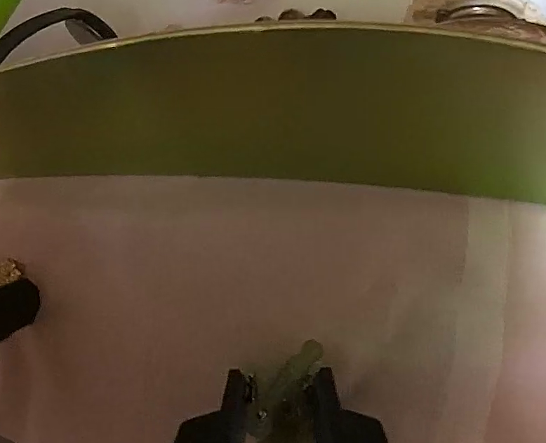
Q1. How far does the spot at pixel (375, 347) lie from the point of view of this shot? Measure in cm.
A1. 12.3

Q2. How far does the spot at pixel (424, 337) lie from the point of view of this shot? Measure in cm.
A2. 12.1

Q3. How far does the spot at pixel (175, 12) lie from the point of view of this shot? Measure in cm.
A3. 19.6

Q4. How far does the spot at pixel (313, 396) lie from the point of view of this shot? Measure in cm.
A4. 10.5

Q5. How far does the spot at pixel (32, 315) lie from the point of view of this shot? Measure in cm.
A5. 14.6

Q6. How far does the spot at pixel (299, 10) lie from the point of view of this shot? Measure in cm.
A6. 18.0

